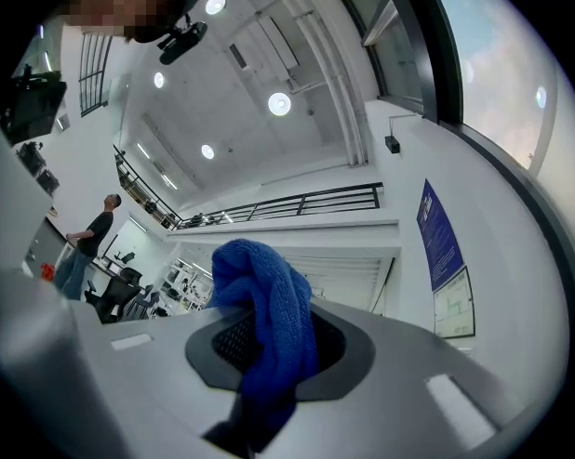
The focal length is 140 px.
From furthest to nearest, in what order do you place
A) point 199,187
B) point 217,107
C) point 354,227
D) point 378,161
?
point 199,187 → point 217,107 → point 378,161 → point 354,227

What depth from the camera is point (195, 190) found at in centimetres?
598.2

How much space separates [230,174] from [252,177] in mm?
1335

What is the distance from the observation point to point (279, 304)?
2.45 inches

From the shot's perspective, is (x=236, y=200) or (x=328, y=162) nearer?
(x=328, y=162)

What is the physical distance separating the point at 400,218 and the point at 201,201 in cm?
661.2

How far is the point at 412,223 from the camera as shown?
802mm

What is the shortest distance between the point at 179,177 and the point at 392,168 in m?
7.866

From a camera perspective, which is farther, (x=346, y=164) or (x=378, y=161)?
(x=346, y=164)

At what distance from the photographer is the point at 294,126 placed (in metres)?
3.386

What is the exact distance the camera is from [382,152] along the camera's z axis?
1.518 m

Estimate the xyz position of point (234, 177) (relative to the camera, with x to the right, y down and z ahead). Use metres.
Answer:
(-2.059, -1.992, 5.042)

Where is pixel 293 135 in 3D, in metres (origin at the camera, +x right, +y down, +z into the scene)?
(0.175, -2.703, 3.577)

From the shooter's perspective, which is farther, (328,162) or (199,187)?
(199,187)

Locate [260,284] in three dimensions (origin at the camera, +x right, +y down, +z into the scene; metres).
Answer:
(-0.014, 0.028, 0.069)

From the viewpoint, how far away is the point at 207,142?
4064 mm

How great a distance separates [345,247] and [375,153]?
6.687ft

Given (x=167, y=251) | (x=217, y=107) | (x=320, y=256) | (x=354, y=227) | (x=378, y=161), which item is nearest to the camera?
(x=354, y=227)

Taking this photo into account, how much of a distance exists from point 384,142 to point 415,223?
1128 millimetres

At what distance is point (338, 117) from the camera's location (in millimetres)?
2939

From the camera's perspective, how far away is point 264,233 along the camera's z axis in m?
2.254

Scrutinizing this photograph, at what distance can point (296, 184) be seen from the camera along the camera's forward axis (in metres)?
3.497

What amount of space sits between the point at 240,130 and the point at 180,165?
364.9cm
